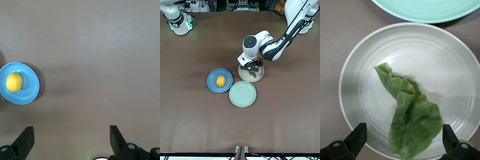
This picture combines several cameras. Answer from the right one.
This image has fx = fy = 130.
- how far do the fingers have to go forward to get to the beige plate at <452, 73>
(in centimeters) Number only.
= 1.8
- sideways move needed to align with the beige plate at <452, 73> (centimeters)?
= right 6.4
